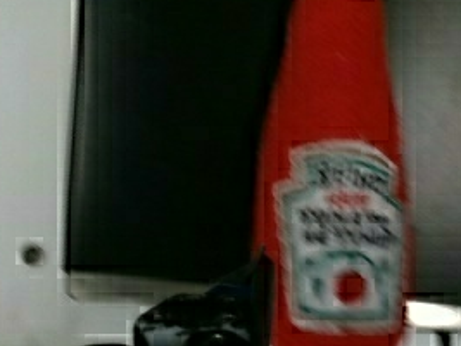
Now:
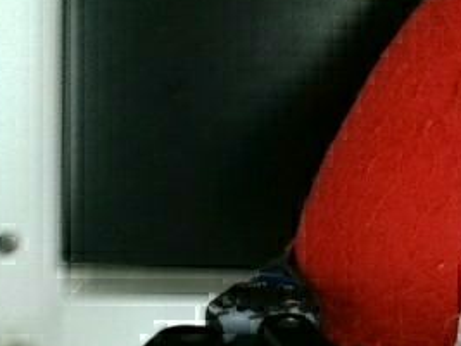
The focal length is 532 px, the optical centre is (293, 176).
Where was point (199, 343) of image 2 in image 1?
on the gripper
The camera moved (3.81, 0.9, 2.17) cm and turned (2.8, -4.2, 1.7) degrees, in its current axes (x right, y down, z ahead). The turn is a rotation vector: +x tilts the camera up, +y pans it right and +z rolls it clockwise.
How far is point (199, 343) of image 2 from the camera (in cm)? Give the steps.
Same point in image 1: it moves with the camera, so can't triangulate
Depth ≈ 9.9 cm
